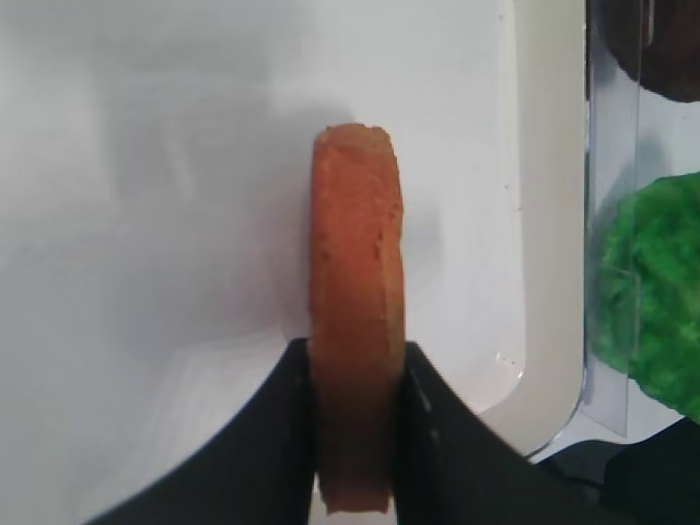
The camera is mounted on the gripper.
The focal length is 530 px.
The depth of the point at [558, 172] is 0.202 metres.
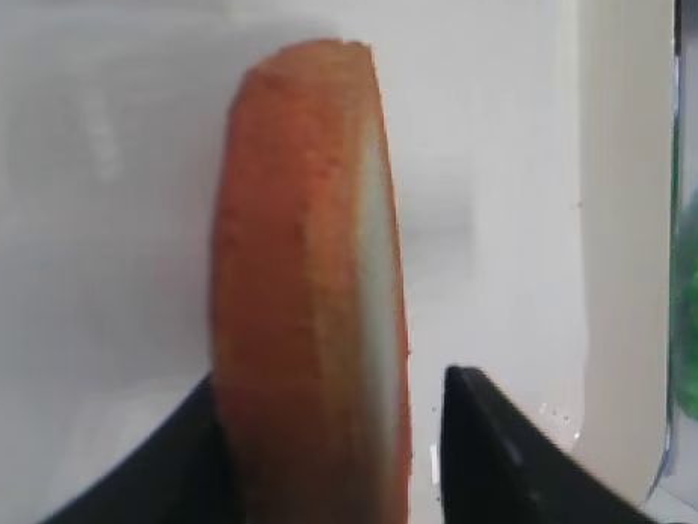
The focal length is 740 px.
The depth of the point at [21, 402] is 0.158 metres.
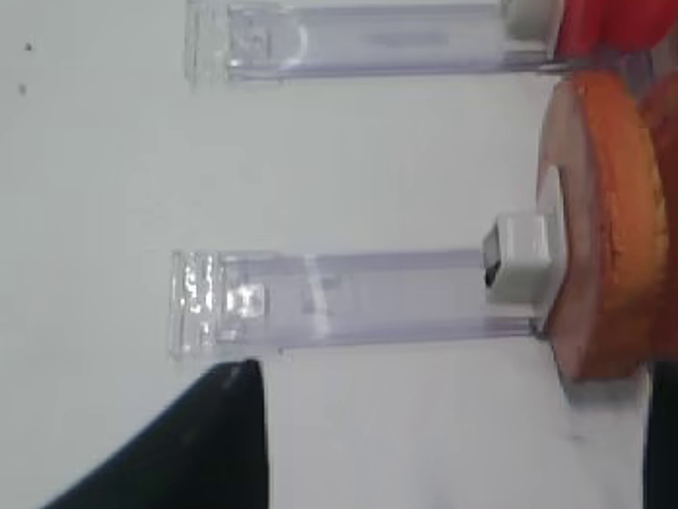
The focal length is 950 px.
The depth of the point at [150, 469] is 0.093 metres.
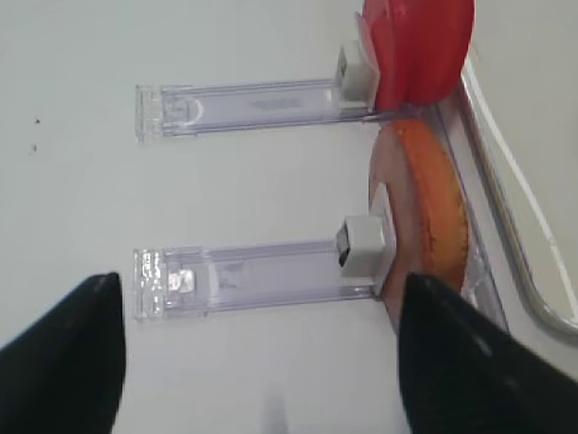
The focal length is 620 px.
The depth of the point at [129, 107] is 0.383 metres.
